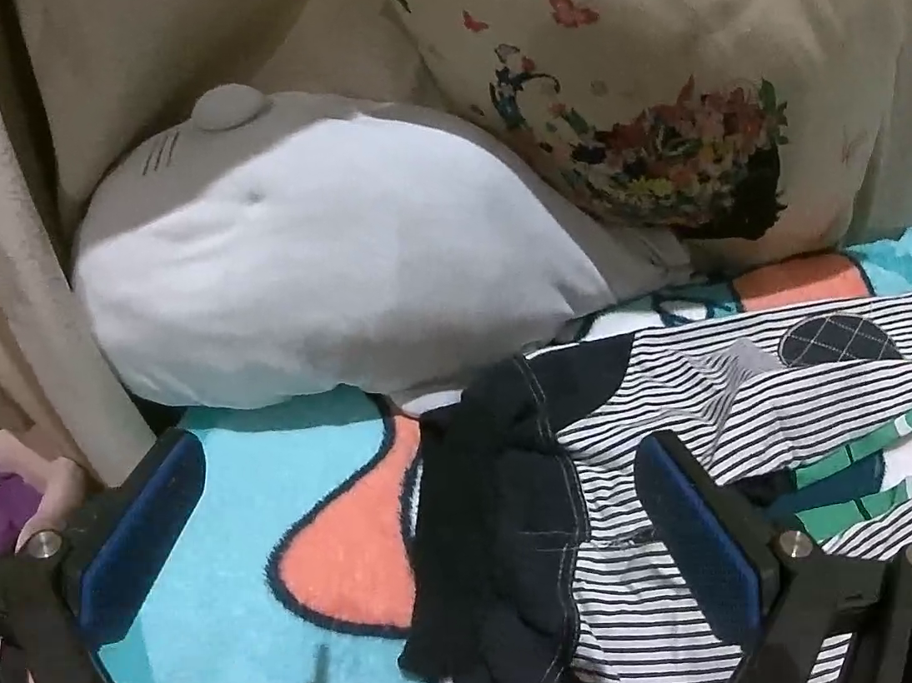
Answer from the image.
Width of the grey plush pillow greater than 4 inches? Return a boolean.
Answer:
True
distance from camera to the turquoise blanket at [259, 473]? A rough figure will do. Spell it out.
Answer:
Twelve inches.
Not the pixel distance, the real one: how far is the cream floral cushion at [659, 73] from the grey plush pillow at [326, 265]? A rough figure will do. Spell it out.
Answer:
Nine inches.
